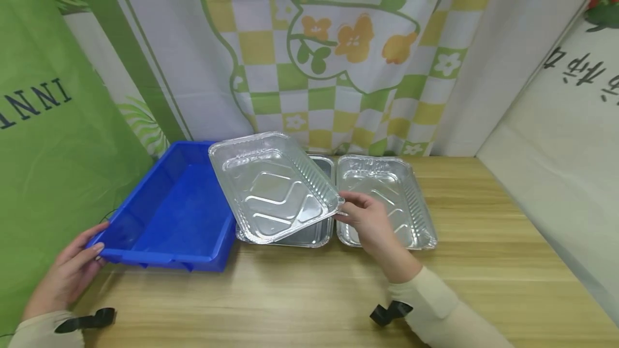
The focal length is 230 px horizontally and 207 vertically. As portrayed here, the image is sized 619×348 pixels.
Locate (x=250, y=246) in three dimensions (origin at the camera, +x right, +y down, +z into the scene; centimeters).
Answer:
(-12.3, 18.1, 52.5)

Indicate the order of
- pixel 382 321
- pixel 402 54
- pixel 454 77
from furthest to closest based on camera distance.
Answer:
pixel 454 77, pixel 402 54, pixel 382 321

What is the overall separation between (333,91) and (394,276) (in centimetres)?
48.9

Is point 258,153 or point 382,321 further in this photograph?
point 258,153

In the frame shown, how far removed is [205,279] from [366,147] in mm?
564

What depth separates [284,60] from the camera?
0.533 meters

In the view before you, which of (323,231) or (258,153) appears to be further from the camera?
(258,153)

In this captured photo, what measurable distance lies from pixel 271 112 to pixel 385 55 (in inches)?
12.17

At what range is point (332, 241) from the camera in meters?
0.532

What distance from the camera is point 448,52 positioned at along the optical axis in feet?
1.662

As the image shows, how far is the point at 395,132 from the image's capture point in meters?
0.717

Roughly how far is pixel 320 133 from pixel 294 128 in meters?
0.080

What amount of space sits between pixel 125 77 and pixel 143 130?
17.8cm

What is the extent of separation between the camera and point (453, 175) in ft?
2.287

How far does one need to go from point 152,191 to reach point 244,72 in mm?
389

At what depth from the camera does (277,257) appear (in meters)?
0.505

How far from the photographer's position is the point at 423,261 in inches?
19.53

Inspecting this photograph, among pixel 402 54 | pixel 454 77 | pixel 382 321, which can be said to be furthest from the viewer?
pixel 454 77

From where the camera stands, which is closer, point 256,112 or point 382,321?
point 382,321

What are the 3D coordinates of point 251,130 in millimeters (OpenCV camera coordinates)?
(-161, -141, 693)

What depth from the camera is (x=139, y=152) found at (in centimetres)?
66.3

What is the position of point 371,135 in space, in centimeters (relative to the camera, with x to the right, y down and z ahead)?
(18.9, -12.3, 67.4)

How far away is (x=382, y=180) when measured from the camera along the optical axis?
69.8 cm
